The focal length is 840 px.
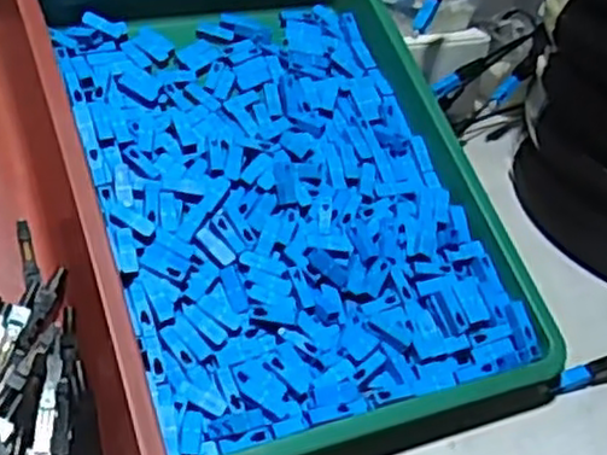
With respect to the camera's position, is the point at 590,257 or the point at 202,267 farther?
the point at 590,257

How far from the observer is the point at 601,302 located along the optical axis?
54.8 centimetres

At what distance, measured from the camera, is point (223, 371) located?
41.8 centimetres

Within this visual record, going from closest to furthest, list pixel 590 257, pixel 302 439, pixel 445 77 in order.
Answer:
pixel 302 439 < pixel 590 257 < pixel 445 77

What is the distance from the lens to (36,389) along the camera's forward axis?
0.394 meters

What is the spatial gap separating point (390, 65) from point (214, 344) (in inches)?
8.95

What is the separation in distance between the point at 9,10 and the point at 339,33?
21.7 cm

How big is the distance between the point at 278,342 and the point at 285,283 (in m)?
0.035

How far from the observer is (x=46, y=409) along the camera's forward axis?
0.388m

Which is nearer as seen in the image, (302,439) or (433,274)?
(302,439)

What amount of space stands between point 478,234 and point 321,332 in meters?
0.117

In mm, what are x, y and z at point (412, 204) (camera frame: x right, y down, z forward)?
(64, -14, 496)

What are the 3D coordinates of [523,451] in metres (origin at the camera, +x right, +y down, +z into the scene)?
(0.113, 0.116, 0.437)

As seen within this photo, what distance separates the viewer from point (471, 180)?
49.7 centimetres

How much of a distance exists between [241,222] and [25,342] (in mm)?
132

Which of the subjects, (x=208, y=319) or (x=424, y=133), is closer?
(x=208, y=319)

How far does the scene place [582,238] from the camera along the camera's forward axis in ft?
1.878

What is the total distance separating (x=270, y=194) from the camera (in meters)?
0.480

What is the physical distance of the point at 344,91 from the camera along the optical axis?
0.540 meters

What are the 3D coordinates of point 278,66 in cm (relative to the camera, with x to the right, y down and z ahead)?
(-1.7, -10.5, 54.2)

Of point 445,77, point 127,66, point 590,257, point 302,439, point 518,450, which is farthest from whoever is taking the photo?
point 445,77

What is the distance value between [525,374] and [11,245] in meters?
0.278

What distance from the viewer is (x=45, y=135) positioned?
17.08 inches
